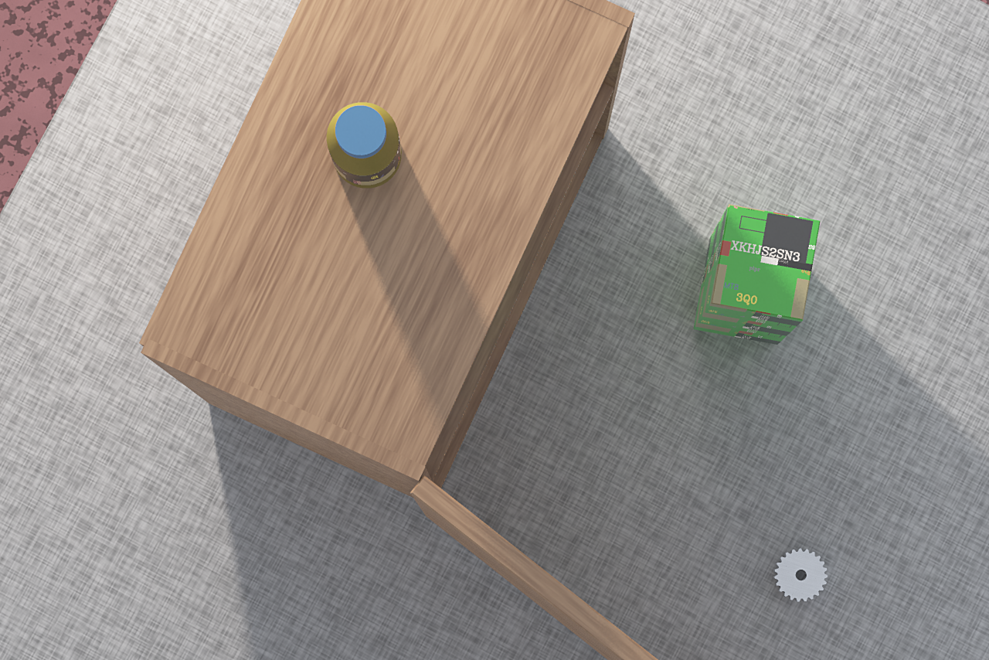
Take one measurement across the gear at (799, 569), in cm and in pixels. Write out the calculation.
Physical size ≈ 3.9 cm
Endpoints: (797, 549), (802, 600)
Size in the image = sqrt((802 - 797)^2 + (600 - 549)^2) = 51 px
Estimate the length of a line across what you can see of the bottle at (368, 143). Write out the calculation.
Physical size ≈ 4.3 cm
Endpoints: (330, 156), (398, 134)
Size in the image = sqrt((398 - 330)^2 + (156 - 134)^2) = 71 px
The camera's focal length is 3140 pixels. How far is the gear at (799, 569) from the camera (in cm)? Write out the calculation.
Distance = focal length * physical size / size in the image = 3140 * 3.9 / 51 = 240.1 cm
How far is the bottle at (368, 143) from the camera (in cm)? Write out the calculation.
Distance = focal length * physical size / size in the image = 3140 * 4.3 / 71 = 190.2 cm
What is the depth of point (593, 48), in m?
1.97
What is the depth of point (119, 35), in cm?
244.5
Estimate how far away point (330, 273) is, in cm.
195.8
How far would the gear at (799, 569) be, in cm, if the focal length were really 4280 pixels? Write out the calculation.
Distance = focal length * physical size / size in the image = 4280 * 3.9 / 51 = 327.3 cm
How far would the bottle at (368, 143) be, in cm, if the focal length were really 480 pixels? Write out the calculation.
Distance = focal length * physical size / size in the image = 480 * 4.3 / 71 = 29.1 cm
